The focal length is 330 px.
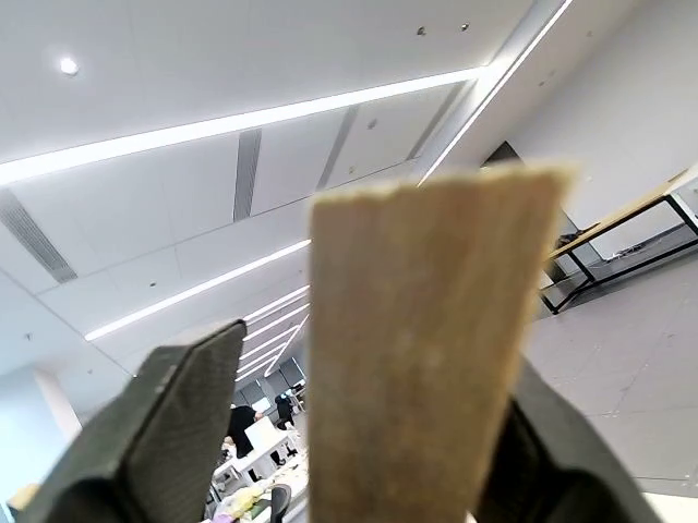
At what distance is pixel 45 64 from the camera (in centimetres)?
148.4

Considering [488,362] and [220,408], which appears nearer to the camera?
[488,362]

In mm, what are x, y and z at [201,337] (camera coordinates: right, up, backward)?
(-33, -11, -77)

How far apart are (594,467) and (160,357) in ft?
0.261

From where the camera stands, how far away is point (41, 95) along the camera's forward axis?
157.0 centimetres

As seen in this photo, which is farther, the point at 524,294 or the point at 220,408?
the point at 220,408

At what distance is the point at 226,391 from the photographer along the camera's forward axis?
8.4 centimetres

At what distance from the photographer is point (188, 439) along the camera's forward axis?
0.067 meters

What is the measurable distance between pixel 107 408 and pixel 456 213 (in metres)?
0.068

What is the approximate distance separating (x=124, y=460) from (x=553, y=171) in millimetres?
79

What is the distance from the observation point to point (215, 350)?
0.078m

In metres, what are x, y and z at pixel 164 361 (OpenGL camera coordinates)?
(-0.037, -0.015, -0.069)

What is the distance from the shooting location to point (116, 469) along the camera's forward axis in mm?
50

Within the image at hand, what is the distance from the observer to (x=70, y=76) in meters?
1.574

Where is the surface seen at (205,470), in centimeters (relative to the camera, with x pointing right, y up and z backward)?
(-3.1, -4.1, -7.4)

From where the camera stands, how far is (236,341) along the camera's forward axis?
0.296ft

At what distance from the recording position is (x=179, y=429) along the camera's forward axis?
0.064 m

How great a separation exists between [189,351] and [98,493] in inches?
1.09

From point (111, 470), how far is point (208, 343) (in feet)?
0.098
